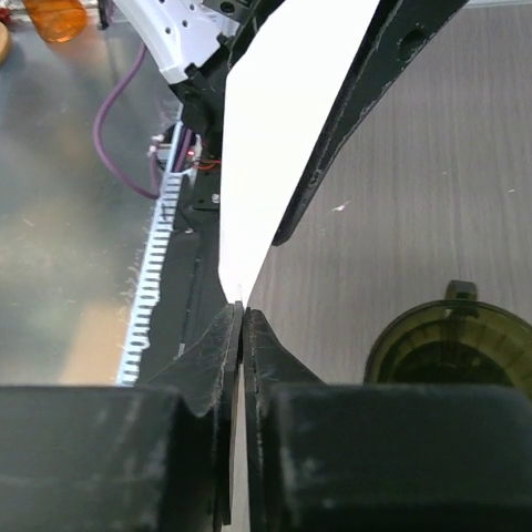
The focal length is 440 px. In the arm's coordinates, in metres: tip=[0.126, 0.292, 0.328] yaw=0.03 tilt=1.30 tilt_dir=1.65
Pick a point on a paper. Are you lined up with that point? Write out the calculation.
Paper: pixel (283, 88)
Spot straight below the gripper: (298, 411)
Error right in the picture ≈ 0.020 m, after correcting for the viewing angle (in raw pixels, the point is left of the landing spot)
Error up in the picture ≈ 0.067 m
Picture right, in the arm's axes = (cos(yaw), sin(yaw)) = (cos(0.03), sin(0.03)) = (1.000, 0.030)
Picture up, in the arm's axes = (-sin(yaw), cos(yaw)) = (-0.030, 1.000)
Move = error right · picture right + error up · picture up = 0.020 · (1.000, 0.030) + 0.067 · (-0.030, 1.000) = (0.018, 0.068) m
Goal = tip + move = (0.126, 0.292) + (0.018, 0.068) = (0.144, 0.360) m
Distance to move = √(0.018² + 0.068²) = 0.070 m
Lined up (within 0.02 m)? 0.070 ≥ 0.02, so no
